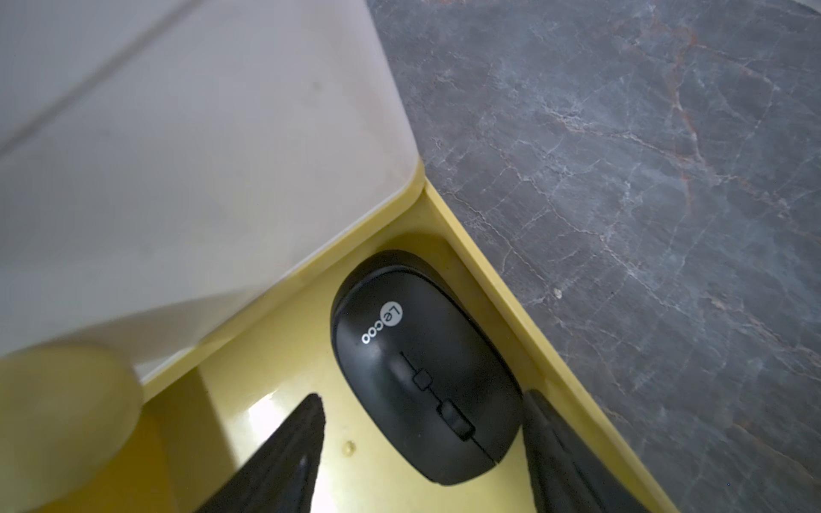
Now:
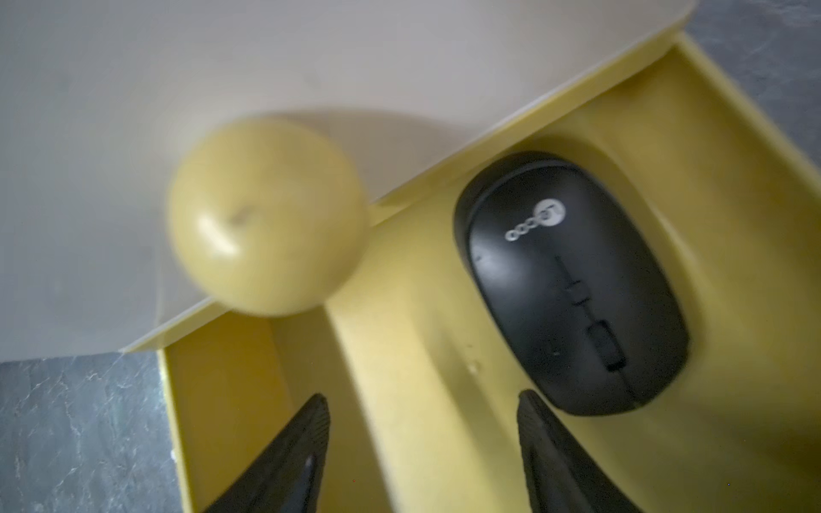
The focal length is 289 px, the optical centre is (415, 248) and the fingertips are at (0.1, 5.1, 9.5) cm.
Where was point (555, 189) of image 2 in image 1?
[395, 292]
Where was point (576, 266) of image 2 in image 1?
[417, 358]
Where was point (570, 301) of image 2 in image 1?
[418, 387]
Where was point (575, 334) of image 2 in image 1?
[429, 414]
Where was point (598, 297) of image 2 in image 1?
[439, 381]
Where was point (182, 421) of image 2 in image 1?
out of view
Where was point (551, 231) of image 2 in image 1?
[395, 330]
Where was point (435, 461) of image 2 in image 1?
out of view
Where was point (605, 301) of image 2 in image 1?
[446, 383]
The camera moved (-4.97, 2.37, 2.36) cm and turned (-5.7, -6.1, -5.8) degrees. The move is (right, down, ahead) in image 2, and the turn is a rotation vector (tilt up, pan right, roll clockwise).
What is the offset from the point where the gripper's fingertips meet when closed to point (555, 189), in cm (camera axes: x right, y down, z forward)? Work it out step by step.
Match in image 1: (395, 292)
Lens distortion: small
Corrected for the turn = (395, 292) rotated by (5.7, 6.1, 5.8) degrees = (423, 262)
Shift in x = 423 − 555 = -132 px
Pixels from centre = 423 − 415 = 8 px
Depth = (focal length × move right − pixels from centre × move ahead) ÷ shift = (289 × (-4.97) − 8 × 2.36) ÷ (-132) = (-1436.33 − 18.88) ÷ (-132) = -1455.21 ÷ (-132) = 11.0 cm
Right of the camera ≈ 5.4 cm
Down from the camera ≈ -2.1 cm
Offset = (right, down, depth) − fingertips = (5.4, -2.1, 11.0) − (0.1, 5.1, 9.5) = (5.3, -7.2, 1.5) cm
Is that point where the fingertips would close? no
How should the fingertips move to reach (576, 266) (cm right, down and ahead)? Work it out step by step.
Match in image 1: (417, 358)
Lens distortion: small
Corrected for the turn = (417, 358) rotated by (5.7, 6.1, 5.8) degrees = (438, 328)
Shift in x = 438 − 576 = -138 px
Pixels from centre = 438 − 415 = 23 px
Depth = (focal length × move right − pixels from centre × move ahead) ÷ shift = (289 × (-4.97) − 23 × 2.36) ÷ (-138) = (-1436.33 − 54.28) ÷ (-138) = -1490.61 ÷ (-138) = 10.8 cm
Right of the camera = (x − centre x) × depth ÷ focal length = (576 − 415) × 10.8 ÷ 289 = 6.0 cm
Down from the camera = (y − centre y) × depth ÷ focal length = (266 − 248) × 10.8 ÷ 289 = 0.7 cm
Offset = (right, down, depth) − fingertips = (6.0, 0.7, 10.8) − (0.1, 5.1, 9.5) = (5.9, -4.4, 1.3) cm
Is that point where the fingertips would close? no
